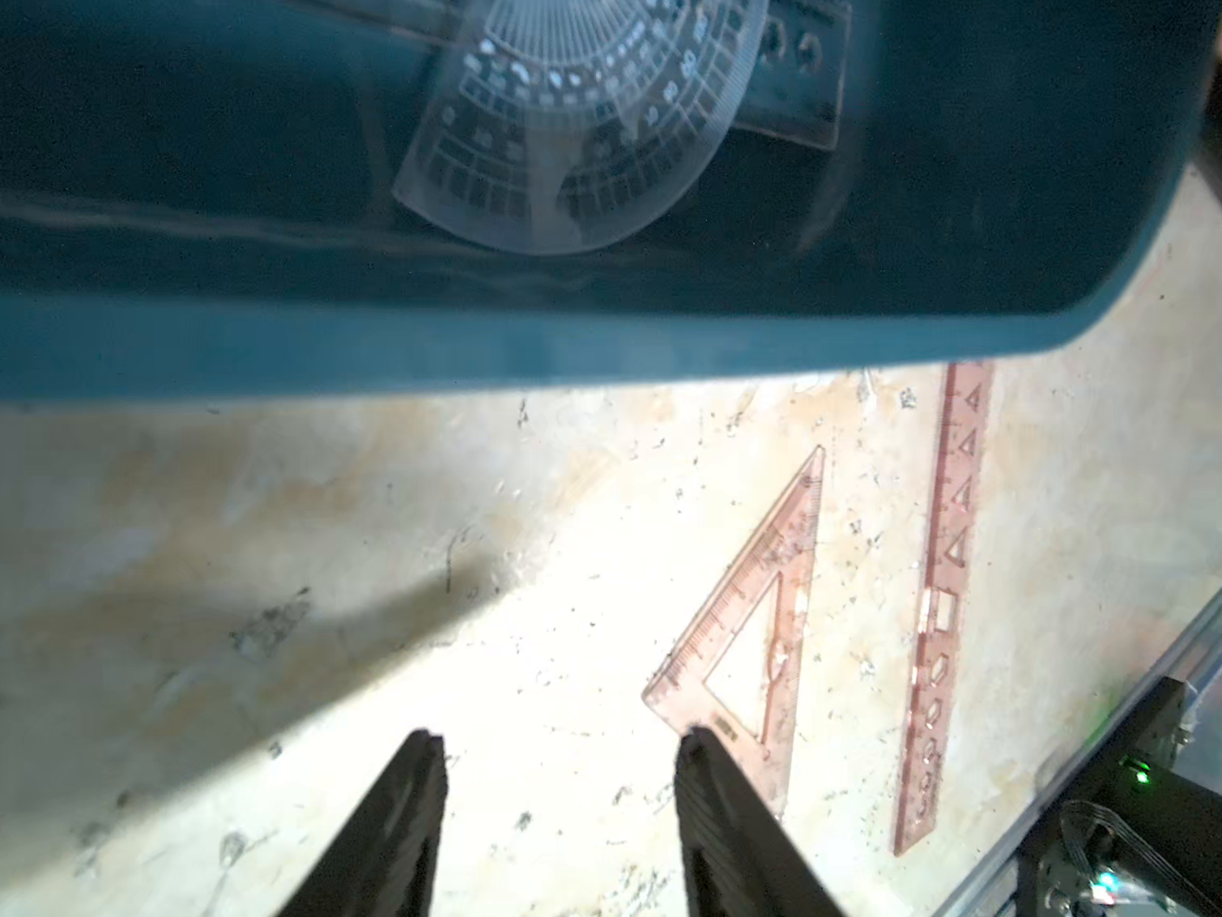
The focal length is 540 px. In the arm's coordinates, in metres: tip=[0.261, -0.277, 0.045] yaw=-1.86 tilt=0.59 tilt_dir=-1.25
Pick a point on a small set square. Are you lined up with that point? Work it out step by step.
Small set square: at (785, 646)
Going straight down, the gripper lands at: (500, 661)
Gap right in the image ≈ 0.097 m
Gap up in the image ≈ -0.021 m, after correcting for the viewing angle (in raw pixels, the point is above the landing spot)
Image right, in the arm's axes = (cos(yaw), sin(yaw)) = (cos(-1.86), sin(-1.86)) = (-0.285, -0.958)
Image up, in the arm's axes = (-sin(yaw), cos(yaw)) = (0.958, -0.285)
Move = gap right * image right + gap up * image up = 0.097 * (-0.285, -0.958) + (-0.021) * (0.958, -0.285) = (-0.048, -0.087) m
New position = tip + move = (0.261, -0.277) + (-0.048, -0.087) = (0.213, -0.364) m
Distance to move = sqrt((-0.048)^2 + (-0.087)^2) = 0.099 m
Lined up (within 0.02 m)? 0.099 >= 0.02, so no
